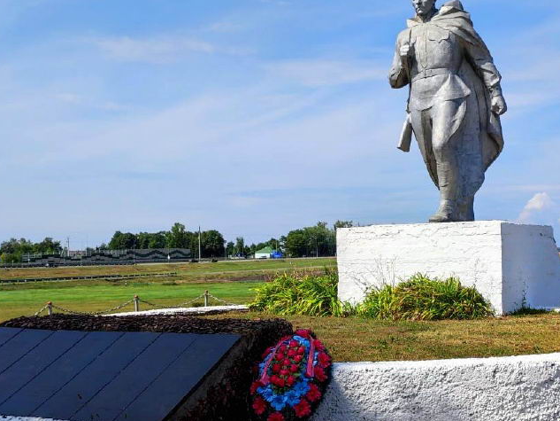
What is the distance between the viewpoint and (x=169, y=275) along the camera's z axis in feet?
168

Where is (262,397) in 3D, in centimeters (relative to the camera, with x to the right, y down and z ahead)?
(-12, 136, 533)

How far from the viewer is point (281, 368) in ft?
17.7

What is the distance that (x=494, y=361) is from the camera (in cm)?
537

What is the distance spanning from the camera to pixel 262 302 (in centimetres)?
1120

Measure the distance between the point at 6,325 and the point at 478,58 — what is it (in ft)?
22.5

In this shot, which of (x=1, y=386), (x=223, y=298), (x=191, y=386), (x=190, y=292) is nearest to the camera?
(x=191, y=386)

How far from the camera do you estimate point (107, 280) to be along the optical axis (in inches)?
1850

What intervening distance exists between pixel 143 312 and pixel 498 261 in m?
4.86

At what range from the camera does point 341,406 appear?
5382 mm

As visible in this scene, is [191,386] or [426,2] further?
[426,2]

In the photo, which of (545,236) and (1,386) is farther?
(545,236)

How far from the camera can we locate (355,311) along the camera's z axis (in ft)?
31.5

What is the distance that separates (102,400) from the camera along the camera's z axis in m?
5.26

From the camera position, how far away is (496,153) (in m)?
10.2

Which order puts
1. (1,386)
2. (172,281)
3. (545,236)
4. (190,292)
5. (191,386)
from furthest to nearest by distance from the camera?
(172,281)
(190,292)
(545,236)
(1,386)
(191,386)

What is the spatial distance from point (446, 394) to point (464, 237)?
12.8 feet

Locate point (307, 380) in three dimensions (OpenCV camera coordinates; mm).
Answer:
(203, 1234, 5301)

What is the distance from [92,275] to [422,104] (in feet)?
163

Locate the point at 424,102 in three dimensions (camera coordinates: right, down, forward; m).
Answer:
(2.01, -1.50, 9.95)

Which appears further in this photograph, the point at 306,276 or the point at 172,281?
the point at 172,281

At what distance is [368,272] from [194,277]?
36683 millimetres

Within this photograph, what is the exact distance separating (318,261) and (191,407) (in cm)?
6669
